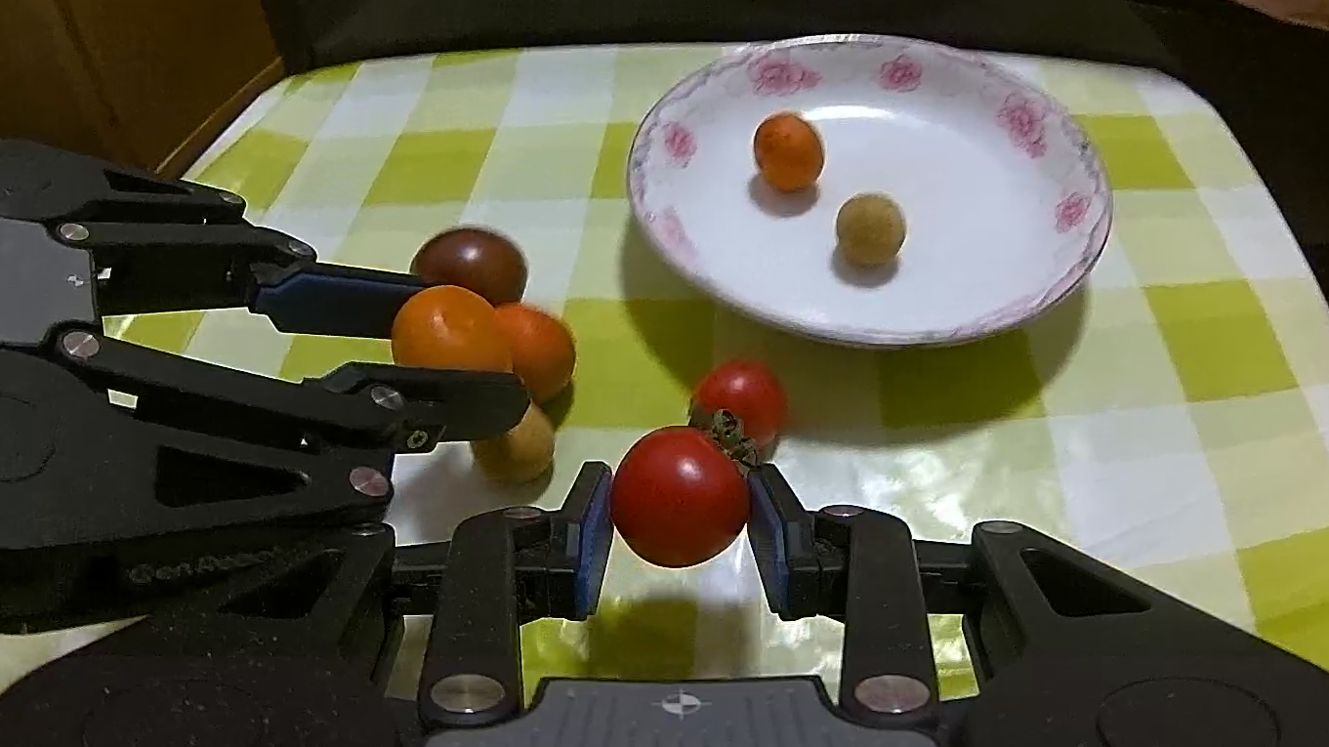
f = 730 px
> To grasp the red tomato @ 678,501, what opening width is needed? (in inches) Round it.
1 inch
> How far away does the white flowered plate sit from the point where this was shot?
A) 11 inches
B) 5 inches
A) 11 inches
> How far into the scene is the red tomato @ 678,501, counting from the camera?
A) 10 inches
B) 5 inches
B) 5 inches
